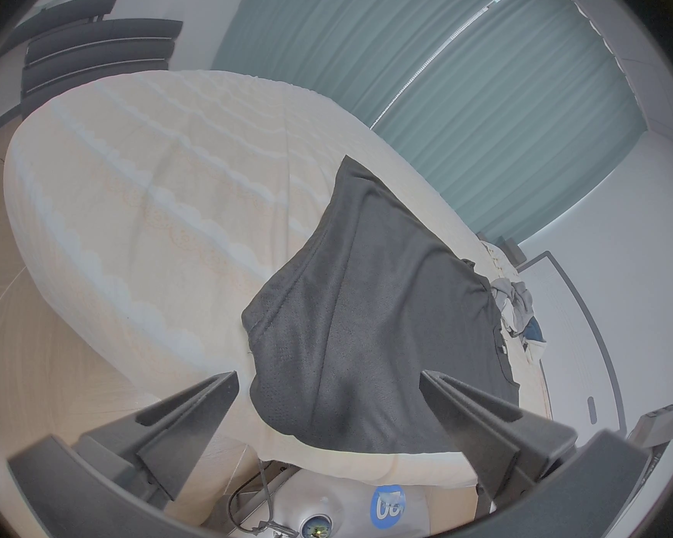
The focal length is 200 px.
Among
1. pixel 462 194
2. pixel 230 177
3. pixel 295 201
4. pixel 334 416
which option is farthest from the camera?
pixel 462 194

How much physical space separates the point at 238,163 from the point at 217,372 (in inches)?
8.34

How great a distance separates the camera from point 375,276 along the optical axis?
0.735ft

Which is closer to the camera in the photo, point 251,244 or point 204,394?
point 204,394

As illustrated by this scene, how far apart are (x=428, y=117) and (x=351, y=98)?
23.39 inches

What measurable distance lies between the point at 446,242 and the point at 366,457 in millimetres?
558

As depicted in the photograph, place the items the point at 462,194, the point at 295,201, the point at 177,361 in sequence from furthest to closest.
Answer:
the point at 462,194 > the point at 295,201 > the point at 177,361

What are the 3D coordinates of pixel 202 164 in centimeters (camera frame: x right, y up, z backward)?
(-13.4, 10.8, -16.4)

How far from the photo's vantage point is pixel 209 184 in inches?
6.18

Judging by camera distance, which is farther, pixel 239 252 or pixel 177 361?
pixel 239 252

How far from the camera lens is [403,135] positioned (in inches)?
52.99

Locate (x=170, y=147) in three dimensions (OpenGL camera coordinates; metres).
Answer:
(-0.169, 0.128, -0.147)

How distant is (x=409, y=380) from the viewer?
0.174 m

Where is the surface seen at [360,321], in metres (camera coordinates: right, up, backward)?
(0.022, -0.047, -0.175)

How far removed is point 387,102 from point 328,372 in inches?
69.34

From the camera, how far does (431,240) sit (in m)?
0.433

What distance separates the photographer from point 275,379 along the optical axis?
0.109m

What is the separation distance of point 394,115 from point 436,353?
1.667 m

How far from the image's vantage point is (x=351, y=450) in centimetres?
11.7

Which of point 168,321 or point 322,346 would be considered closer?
point 168,321

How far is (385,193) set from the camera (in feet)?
1.327

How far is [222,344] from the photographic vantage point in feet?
0.353

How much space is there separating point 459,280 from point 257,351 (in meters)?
0.459
